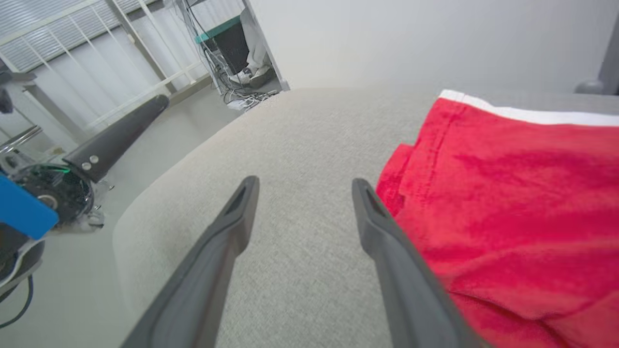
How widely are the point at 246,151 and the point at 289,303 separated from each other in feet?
0.842

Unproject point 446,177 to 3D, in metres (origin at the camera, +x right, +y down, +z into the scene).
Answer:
(0.093, 0.005, 0.156)

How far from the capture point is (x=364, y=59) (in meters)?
0.742

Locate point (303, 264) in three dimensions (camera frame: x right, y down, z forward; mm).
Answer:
(-3, 80, 199)

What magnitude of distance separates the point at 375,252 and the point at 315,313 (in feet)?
0.394

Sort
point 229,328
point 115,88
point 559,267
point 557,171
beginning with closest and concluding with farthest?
1. point 559,267
2. point 557,171
3. point 229,328
4. point 115,88

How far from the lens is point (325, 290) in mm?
178

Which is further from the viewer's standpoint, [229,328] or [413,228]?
[229,328]

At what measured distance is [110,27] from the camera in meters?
2.273

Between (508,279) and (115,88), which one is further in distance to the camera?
(115,88)

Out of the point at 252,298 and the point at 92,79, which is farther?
the point at 92,79

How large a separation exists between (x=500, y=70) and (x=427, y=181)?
1.768 feet

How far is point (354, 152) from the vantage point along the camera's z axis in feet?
0.924

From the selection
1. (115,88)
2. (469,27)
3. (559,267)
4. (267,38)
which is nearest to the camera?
(559,267)

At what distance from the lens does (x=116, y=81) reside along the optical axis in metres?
2.600

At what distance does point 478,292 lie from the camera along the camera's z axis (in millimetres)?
119

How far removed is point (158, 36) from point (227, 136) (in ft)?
8.951

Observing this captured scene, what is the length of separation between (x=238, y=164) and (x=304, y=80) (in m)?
0.770

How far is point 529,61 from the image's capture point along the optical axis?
458mm

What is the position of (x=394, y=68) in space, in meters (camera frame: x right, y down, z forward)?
(0.257, -0.298, 0.685)

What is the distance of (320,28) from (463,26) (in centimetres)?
43.8

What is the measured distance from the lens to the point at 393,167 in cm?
17.7

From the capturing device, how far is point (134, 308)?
25.0 centimetres
